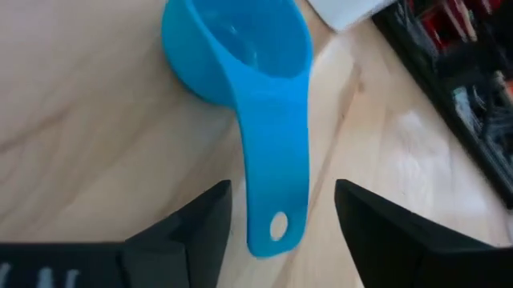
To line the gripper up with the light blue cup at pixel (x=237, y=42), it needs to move 2.2 cm left.
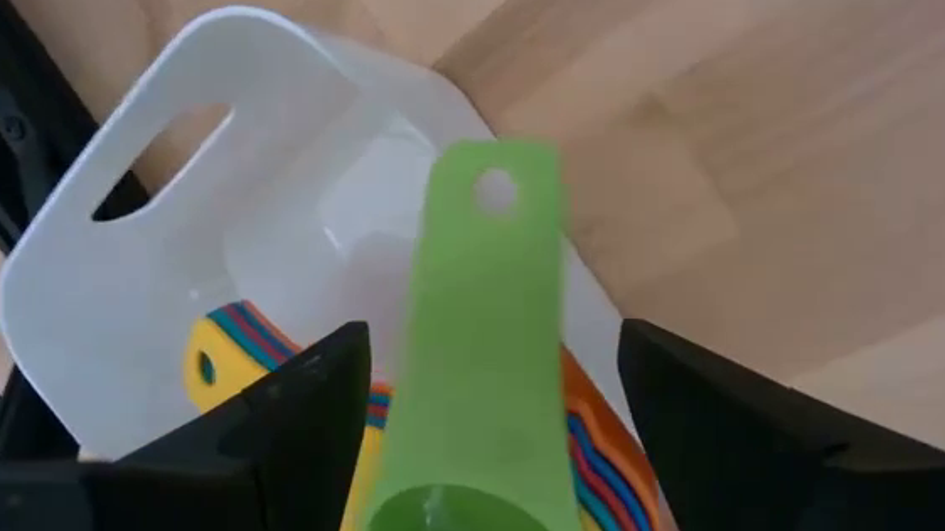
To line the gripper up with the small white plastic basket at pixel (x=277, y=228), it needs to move 7.8 cm left.
